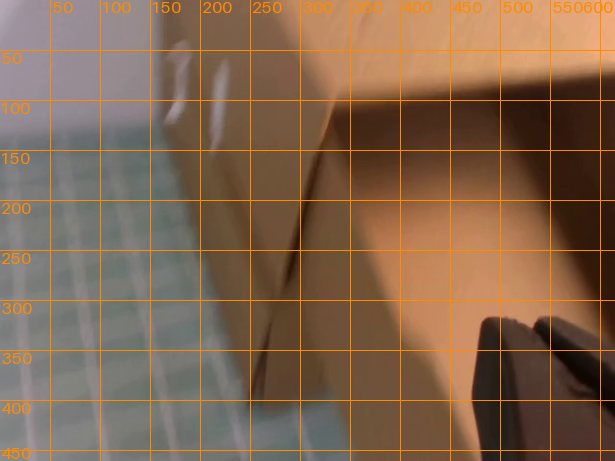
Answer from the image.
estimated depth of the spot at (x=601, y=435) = 2.9 inches
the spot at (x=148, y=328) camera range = 19.8 inches
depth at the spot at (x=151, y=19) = 22.1 inches
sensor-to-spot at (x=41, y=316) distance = 19.5 inches
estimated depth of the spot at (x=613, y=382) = 3.5 inches
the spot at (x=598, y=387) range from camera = 3.5 inches
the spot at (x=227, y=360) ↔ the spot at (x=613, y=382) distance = 16.9 inches
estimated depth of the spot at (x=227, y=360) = 19.5 inches
